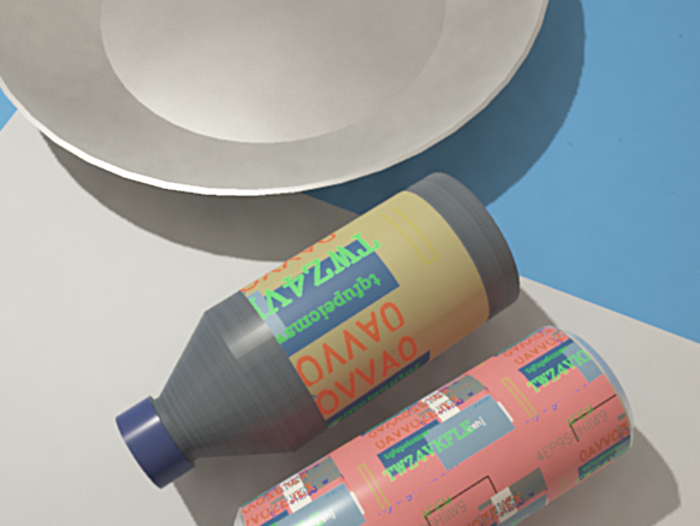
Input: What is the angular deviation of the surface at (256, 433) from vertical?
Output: about 27°
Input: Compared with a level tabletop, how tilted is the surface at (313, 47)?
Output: about 0°
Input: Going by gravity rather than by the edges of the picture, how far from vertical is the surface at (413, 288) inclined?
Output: about 63°
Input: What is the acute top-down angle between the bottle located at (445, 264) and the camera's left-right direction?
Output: about 34°
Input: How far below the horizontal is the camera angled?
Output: about 64°
